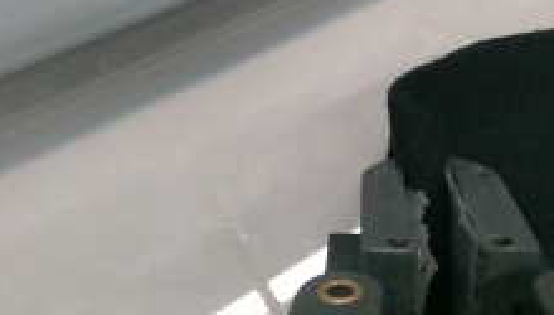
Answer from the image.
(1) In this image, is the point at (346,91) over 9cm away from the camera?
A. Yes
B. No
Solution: A.
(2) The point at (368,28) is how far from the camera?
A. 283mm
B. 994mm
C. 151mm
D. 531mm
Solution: C.
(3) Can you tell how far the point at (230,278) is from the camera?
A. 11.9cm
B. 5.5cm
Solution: A.
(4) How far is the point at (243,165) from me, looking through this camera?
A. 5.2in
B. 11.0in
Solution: A.
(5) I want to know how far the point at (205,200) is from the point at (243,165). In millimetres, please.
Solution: 12mm
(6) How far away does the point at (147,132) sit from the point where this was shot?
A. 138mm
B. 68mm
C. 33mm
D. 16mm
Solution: A.
